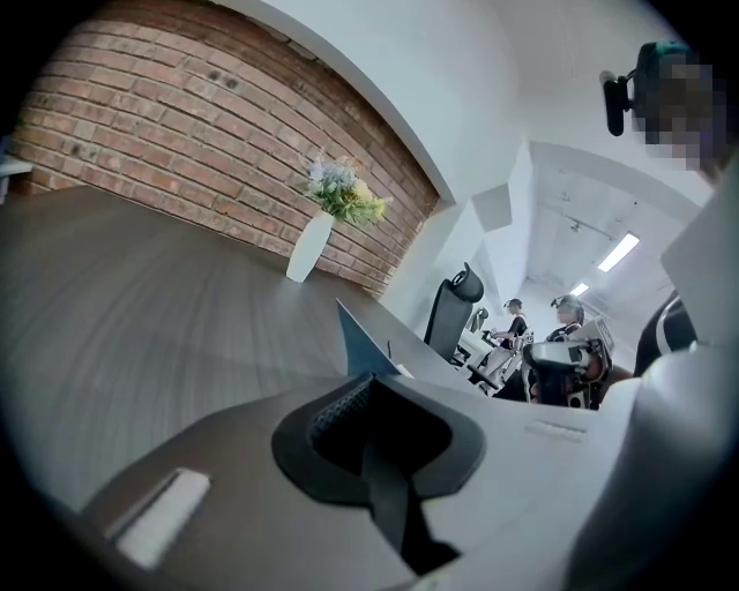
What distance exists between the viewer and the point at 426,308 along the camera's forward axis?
1.01 m

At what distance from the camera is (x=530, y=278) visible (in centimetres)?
390.5

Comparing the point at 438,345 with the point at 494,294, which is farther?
the point at 494,294

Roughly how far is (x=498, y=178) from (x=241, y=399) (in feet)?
3.84

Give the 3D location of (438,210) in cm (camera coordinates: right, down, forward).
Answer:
(37.8, -47.0, 90.7)

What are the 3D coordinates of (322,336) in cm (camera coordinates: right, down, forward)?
(-9.0, 8.0, 30.9)

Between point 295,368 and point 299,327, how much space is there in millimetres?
100

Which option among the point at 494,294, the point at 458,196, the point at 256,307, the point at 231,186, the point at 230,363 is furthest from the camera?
the point at 494,294

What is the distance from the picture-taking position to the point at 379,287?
995 mm

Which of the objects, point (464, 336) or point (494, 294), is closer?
point (464, 336)

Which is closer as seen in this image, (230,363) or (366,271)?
(230,363)

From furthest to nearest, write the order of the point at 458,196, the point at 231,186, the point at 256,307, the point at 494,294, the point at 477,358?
the point at 494,294 > the point at 477,358 > the point at 458,196 > the point at 231,186 > the point at 256,307

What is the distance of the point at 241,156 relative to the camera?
14.51 inches

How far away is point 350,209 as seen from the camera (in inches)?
16.79

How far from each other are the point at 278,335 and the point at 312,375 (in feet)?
0.27

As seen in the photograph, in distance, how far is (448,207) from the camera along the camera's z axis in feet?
2.84

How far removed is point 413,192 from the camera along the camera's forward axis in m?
0.80

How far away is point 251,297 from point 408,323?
0.83m

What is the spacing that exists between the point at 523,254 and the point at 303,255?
3.51 metres

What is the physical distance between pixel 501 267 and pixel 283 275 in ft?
7.43

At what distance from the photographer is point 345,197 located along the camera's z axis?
0.41 meters

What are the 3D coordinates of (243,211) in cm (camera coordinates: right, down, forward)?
(-41.0, -25.9, 45.3)

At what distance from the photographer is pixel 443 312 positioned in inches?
33.09
